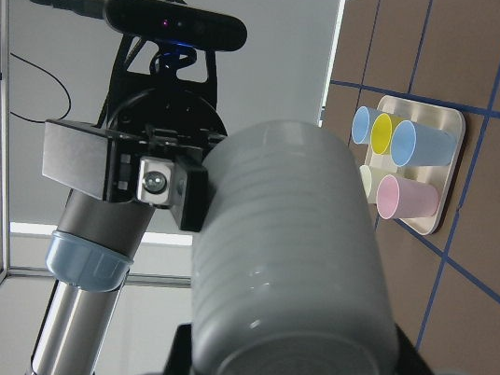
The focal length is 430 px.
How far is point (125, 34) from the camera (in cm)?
26.2
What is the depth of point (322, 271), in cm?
12.1
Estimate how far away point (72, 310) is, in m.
0.360
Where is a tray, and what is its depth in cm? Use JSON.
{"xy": [445, 118], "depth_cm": 74.1}
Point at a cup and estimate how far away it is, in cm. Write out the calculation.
Location: (401, 198)
Opposite edges: (376, 197), (437, 194)
Span in the image = √((437 - 376)² + (197 - 194)²) = 61 px
Real span ≈ 10.2 cm
Depth = focal length · real span / span in the image = 430 · 10.2 / 61 = 71.9 cm
